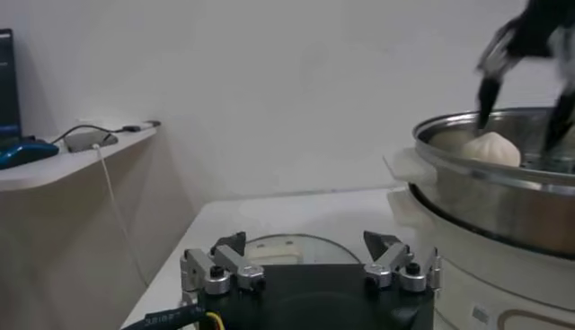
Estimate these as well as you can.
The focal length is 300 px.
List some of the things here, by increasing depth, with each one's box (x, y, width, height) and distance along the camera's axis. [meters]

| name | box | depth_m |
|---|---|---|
| white electric steamer pot | [385, 109, 190, 221] | 0.263 |
| white steamed bun | [460, 132, 61, 35] | 0.402 |
| blue computer mouse | [0, 142, 59, 27] | 0.477 |
| white cable | [93, 144, 56, 144] | 0.783 |

